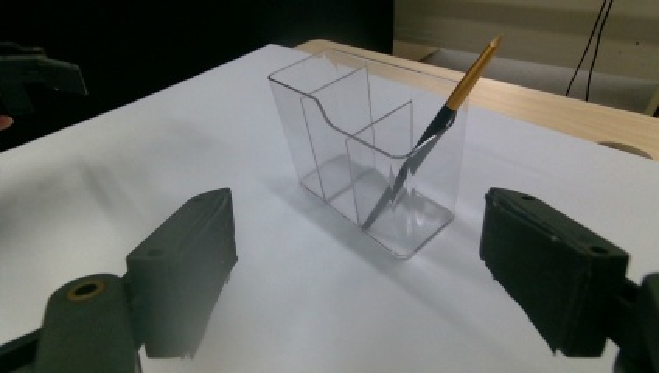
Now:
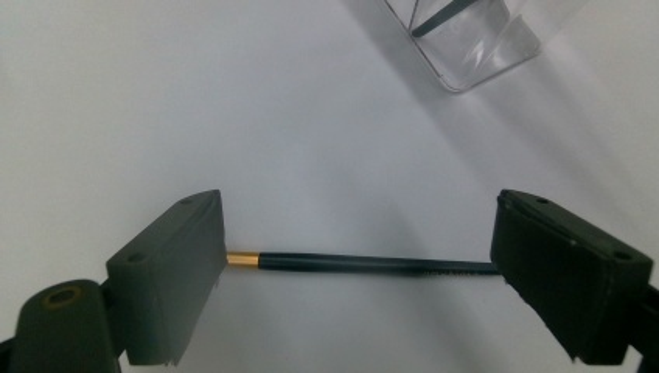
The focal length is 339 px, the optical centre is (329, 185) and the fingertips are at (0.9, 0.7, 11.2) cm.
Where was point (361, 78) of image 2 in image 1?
[333, 266]
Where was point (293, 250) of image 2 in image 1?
out of view
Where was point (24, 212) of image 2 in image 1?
out of view
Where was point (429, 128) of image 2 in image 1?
[394, 289]
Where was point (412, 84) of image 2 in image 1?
[372, 261]
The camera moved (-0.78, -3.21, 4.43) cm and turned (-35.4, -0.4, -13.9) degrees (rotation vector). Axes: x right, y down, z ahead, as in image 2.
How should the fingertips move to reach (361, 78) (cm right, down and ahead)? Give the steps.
Match in image 1: (333, 266)
Lens distortion: small
Without the rotation = (333, 266) rotated by (35.4, 0.4, 13.9) degrees = (342, 49)
Shift in y = 49 - 78 = -29 px
Pixels from centre = 49 - 185 = -136 px
Depth = (focal length × move down - pixels from centre × move ahead) / shift = (339 × (-3.21) - (-136) × 4.43) / (-29) = (-1088.19 - (-602.48)) / (-29) = -485.71 / (-29) = 16.7 cm
Right of the camera = (x - centre x) × depth / focal length = (361 - 329) × 16.7 / 339 = 1.6 cm
Down from the camera = (y - centre y) × depth / focal length = (78 - 185) × 16.7 / 339 = -5.3 cm
From the fingertips = (right, down, depth) - fingertips = (1.6, -5.3, 16.7) - (0.9, 0.7, 11.2) = (0.7, -6.0, 5.5) cm
Between the fingers? no
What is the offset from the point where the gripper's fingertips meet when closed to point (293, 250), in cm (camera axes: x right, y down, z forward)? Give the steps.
Match in image 1: out of view, so can't triangulate
Depth by eye ≈ 15.4 cm
Right of the camera = (x - centre x) × depth / focal length = (293 - 329) × 15.4 / 339 = -1.6 cm
Down from the camera = (y - centre y) × depth / focal length = (250 - 185) × 15.4 / 339 = 3.0 cm
From the fingertips = (right, down, depth) - fingertips = (-1.6, 3.0, 15.4) - (0.9, 0.7, 11.2) = (-2.5, 2.3, 4.2) cm
Between the fingers? no
